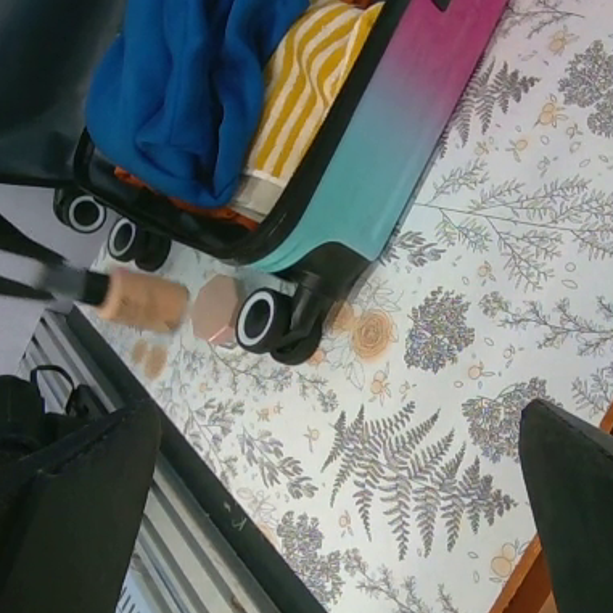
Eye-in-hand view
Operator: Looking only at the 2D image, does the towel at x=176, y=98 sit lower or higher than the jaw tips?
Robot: higher
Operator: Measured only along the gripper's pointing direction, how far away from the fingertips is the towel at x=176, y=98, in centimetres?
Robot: 34.7cm
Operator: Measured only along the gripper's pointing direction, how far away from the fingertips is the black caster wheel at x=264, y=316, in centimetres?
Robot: 25.5cm
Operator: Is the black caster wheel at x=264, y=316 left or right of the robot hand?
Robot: left
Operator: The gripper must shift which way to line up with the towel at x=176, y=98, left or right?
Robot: left
